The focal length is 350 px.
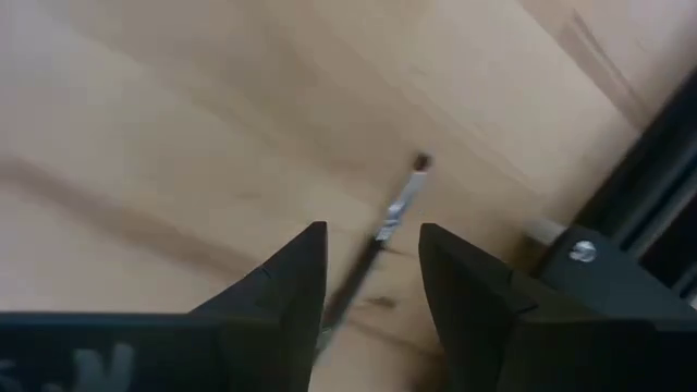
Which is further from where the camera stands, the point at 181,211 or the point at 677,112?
the point at 677,112

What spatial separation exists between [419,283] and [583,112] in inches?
3.93

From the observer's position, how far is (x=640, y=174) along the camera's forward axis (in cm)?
14.9

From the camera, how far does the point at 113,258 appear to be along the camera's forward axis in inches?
5.00

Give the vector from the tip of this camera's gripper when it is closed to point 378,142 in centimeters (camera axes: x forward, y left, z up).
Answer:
(2.4, -0.2, 3.9)

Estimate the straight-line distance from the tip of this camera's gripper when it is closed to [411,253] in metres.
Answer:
0.045

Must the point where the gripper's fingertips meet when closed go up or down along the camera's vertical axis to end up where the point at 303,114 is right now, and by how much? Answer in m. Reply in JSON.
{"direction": "up", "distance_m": 0.048}

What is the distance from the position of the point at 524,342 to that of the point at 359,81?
9.8 cm

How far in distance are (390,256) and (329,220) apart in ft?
0.103

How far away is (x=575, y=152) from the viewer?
152 mm

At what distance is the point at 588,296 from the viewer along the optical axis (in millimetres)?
142

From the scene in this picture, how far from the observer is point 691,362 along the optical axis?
0.117 feet

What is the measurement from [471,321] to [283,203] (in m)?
0.082

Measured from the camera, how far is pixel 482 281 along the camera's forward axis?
0.226 ft

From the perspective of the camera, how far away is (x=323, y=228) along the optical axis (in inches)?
3.99

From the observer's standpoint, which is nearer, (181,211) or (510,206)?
(181,211)

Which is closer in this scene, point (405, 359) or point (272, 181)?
point (272, 181)

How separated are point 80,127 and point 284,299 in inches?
3.90

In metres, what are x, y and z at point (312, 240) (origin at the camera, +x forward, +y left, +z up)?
(0.091, 0.009, -0.011)

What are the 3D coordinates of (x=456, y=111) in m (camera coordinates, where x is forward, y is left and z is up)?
(0.136, -0.043, 0.033)

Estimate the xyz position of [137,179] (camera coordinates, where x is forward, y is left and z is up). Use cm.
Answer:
(12.1, 7.1, 0.6)

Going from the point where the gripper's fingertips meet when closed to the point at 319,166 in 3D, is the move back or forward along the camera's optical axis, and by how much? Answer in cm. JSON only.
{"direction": "forward", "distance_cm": 2.3}

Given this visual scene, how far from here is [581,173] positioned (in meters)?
0.155

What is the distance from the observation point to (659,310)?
0.151 metres

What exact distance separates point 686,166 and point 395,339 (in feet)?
0.472
